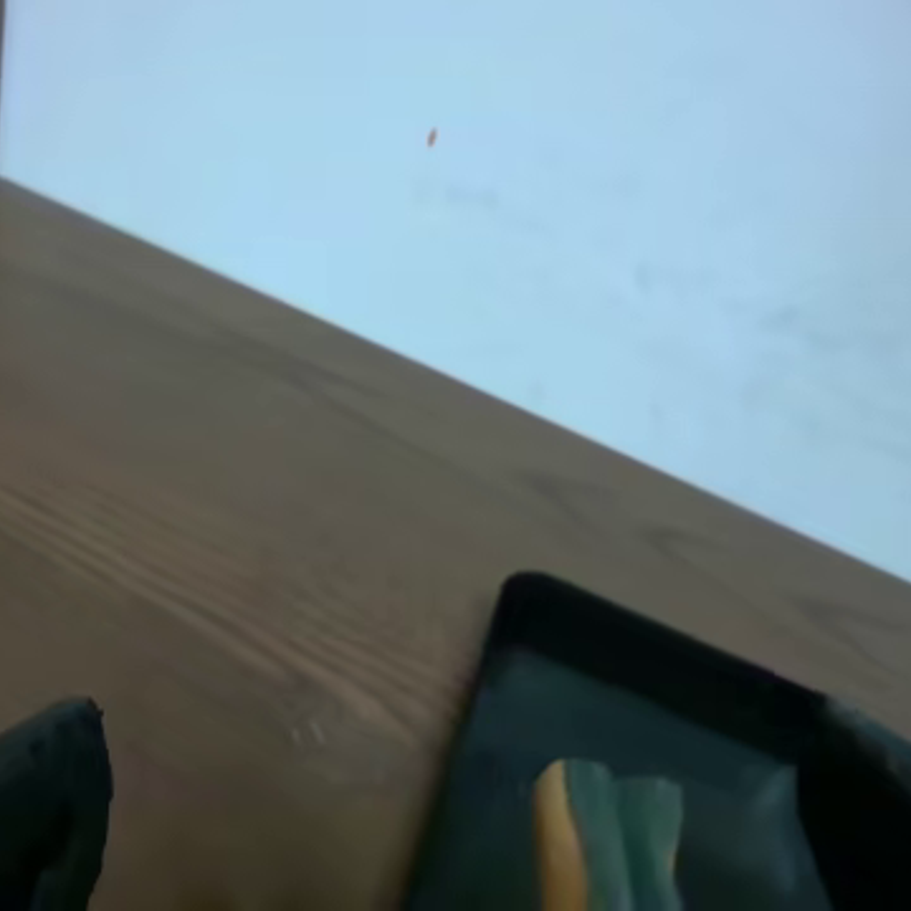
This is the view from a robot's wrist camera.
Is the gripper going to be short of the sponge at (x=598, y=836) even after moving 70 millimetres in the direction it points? Yep.
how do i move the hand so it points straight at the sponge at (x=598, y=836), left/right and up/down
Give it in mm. 50 millimetres to the right, 175 millimetres down.
